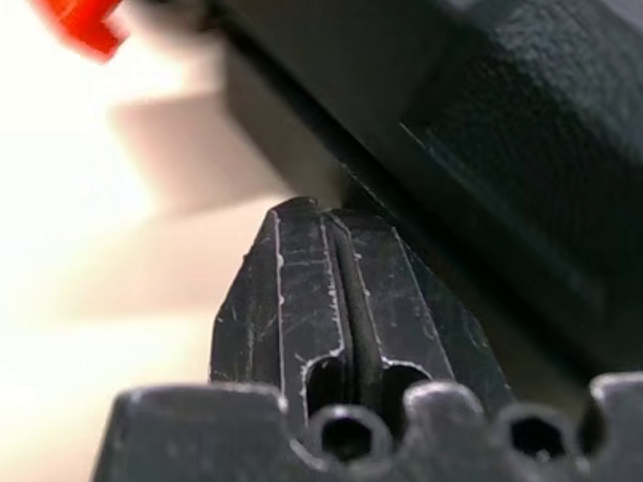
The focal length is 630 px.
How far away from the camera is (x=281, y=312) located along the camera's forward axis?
0.218ft

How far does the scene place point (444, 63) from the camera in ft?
0.219

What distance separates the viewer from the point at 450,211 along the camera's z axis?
0.077 m

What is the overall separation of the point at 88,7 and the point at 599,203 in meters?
0.066

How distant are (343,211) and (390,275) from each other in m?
0.015

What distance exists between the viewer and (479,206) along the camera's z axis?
74mm

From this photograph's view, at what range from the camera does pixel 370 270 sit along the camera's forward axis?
0.236 feet

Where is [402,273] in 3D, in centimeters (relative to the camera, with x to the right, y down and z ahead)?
(0.9, 0.4, 7.2)

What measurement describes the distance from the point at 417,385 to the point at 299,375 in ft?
0.035

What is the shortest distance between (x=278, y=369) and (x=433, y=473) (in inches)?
0.73

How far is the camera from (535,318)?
79 mm

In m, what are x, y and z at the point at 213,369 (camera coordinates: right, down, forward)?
(-0.011, 0.013, 0.064)

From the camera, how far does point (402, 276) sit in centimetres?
7.2

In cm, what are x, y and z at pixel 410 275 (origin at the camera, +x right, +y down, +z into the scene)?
(1.0, 0.4, 7.2)

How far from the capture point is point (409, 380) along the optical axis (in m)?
0.062

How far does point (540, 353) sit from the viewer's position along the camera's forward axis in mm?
80
